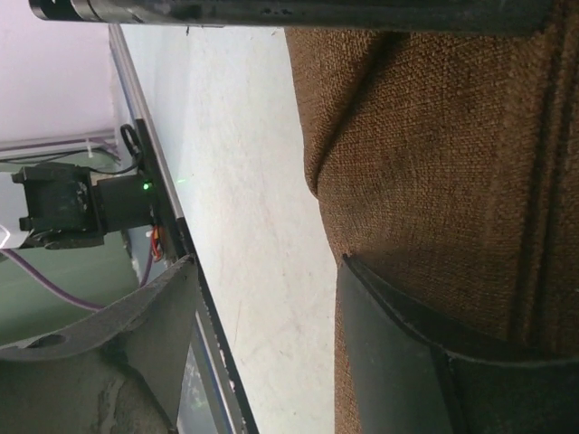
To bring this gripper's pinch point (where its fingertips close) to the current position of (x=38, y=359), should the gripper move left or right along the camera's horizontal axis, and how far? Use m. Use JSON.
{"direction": "left", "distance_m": 0.023}

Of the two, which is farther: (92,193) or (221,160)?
(92,193)

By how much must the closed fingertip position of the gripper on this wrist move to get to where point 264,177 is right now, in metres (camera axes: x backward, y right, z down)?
(-0.062, -0.006, -0.038)

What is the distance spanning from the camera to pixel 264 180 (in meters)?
0.212

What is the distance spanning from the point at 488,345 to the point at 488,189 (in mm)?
45

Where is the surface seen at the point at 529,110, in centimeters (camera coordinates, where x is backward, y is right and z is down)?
(-8.7, 5.2, -2.3)

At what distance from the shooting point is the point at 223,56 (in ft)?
0.748

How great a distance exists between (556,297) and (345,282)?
65 mm

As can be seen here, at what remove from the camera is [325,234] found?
0.170 meters

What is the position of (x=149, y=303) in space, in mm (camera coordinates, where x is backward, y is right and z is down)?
(-93, -34, 21)

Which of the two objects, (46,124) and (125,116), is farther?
(46,124)

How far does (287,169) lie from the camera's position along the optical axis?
188 millimetres

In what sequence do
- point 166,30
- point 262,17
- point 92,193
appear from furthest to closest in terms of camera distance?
point 92,193 > point 166,30 > point 262,17

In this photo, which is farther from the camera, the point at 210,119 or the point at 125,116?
the point at 125,116

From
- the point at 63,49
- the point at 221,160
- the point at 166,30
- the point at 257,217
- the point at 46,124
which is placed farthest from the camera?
the point at 46,124

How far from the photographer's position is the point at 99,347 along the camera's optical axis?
64 mm

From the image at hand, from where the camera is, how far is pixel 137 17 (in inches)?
2.98

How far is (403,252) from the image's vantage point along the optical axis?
129 millimetres

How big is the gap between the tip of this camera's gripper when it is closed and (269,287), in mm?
91

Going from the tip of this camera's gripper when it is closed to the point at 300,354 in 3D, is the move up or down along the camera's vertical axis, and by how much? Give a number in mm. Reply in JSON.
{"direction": "down", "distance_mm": 59}

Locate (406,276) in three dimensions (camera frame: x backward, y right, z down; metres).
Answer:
(-0.130, 0.038, 0.020)

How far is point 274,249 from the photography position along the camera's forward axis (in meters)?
0.218

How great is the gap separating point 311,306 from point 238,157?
101 millimetres

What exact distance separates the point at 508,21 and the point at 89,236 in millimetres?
423

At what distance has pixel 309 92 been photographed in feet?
0.453

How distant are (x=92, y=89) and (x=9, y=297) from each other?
160.6cm

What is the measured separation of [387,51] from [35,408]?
11.3 cm
